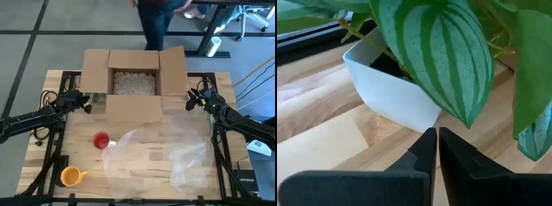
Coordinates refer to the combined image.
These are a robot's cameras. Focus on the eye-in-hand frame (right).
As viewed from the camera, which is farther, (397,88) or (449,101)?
(397,88)

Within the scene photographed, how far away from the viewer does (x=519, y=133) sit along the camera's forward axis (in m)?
0.10

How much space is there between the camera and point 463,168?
0.06 meters

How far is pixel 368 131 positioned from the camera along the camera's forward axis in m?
0.17

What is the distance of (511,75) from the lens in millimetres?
196

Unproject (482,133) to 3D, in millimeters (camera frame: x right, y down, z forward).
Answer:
(58, 27, 155)

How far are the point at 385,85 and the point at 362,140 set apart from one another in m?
0.06

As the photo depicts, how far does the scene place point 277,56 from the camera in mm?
233

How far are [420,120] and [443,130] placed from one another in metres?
0.06

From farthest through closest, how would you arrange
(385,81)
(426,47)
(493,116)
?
(493,116), (385,81), (426,47)

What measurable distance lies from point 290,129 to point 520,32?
19.4 centimetres

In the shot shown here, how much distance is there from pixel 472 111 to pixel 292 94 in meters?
0.19

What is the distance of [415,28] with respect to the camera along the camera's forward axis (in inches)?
2.89

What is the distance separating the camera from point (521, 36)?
84 mm

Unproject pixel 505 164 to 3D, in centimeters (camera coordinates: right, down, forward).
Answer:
(7.1, 4.7, 13.9)

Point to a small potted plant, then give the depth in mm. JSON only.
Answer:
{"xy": [391, 92], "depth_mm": 144}

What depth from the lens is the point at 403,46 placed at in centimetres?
7.0

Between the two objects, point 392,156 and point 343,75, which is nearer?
point 392,156
